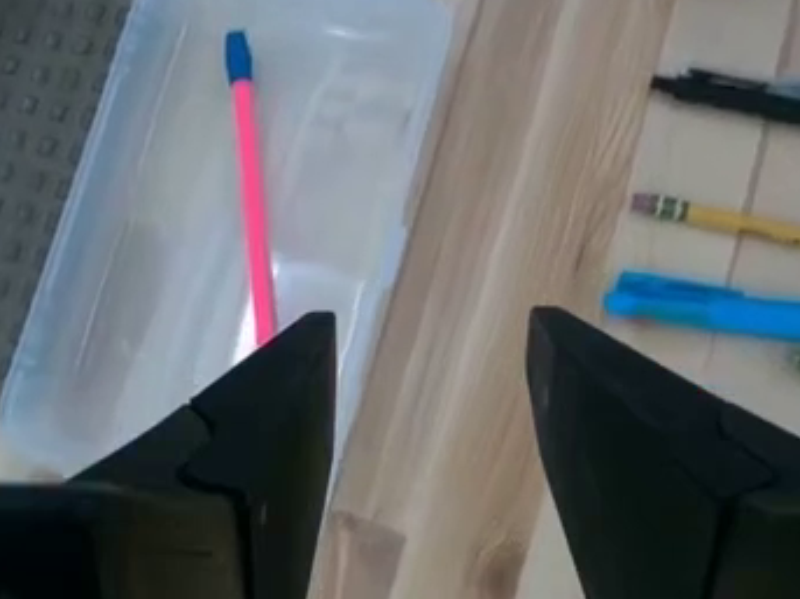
I want a half-size crop that excludes the pink pencil @ [239, 57]. Which half do I discard, right or left?
A. right
B. left
=> B. left
Scanning the image from left to right, would you reach the pink pencil @ [239, 57] before or after the gripper?
A. after
B. before
=> B. before
